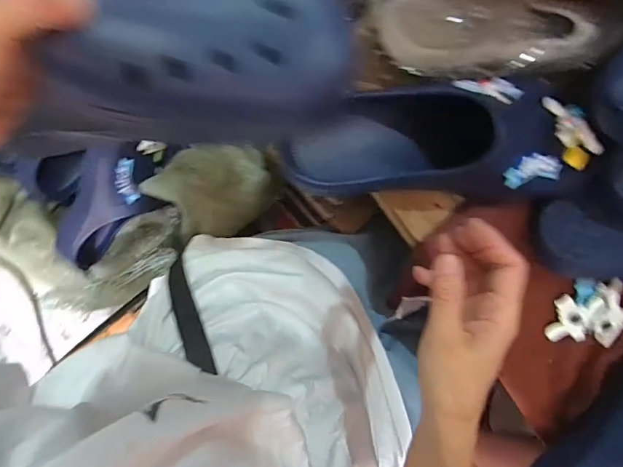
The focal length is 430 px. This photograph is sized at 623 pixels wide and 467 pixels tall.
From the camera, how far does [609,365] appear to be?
0.476 m

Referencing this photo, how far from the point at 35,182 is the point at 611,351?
0.816m

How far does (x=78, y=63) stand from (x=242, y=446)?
0.791 ft

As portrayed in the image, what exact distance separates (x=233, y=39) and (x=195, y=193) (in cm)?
33.3

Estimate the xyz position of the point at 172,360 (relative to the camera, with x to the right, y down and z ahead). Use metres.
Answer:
(-0.129, 0.117, 0.389)

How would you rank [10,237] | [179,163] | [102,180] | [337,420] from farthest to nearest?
1. [10,237]
2. [102,180]
3. [179,163]
4. [337,420]

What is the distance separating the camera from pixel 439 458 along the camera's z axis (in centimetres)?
30.8

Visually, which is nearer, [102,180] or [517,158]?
[517,158]

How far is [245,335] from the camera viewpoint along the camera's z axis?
1.411ft

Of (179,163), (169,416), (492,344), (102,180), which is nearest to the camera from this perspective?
(169,416)

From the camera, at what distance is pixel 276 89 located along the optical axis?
0.826 feet

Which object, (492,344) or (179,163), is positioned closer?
(492,344)

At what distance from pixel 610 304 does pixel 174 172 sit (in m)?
0.524

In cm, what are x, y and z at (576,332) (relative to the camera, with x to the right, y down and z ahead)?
(27.2, 10.2, 45.7)

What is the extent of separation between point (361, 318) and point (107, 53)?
1.346 feet

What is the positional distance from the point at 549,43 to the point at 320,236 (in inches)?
12.91

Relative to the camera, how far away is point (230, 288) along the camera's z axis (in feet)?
1.537

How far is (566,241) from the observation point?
1.428ft

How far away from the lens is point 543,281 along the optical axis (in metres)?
0.471

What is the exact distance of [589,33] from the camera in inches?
15.21

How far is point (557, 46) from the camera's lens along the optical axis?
1.290ft

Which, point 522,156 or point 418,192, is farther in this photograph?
point 418,192

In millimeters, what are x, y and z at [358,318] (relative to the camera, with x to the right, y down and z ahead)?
(57, 104, 531)
